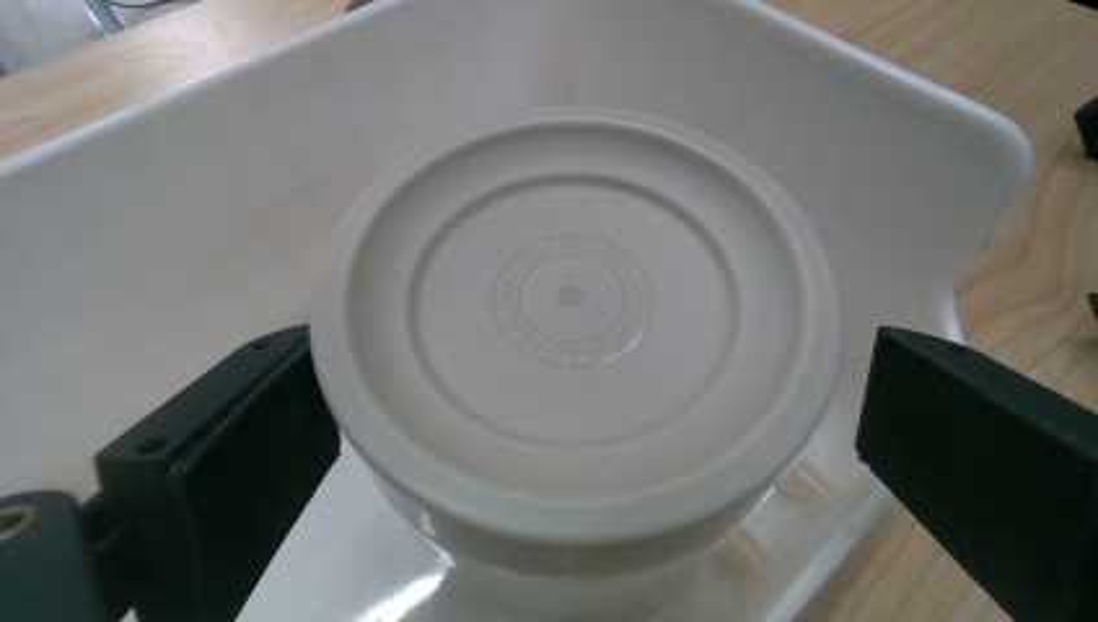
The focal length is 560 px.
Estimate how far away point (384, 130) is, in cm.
14.7
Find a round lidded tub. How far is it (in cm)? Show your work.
Location: (576, 338)
Opposite edges: (379, 473), (783, 197)
Apparent size = √((783 - 379)² + (473 - 197)²) = 489 px
Physical size ≈ 7.4 cm
Distance from the camera = focal length · physical size / apparent size = 560 · 7.4 / 489 = 8.5 cm
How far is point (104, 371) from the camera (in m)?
0.13
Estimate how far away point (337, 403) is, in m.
0.07
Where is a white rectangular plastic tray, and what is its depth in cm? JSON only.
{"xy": [154, 247], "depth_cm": 12.5}
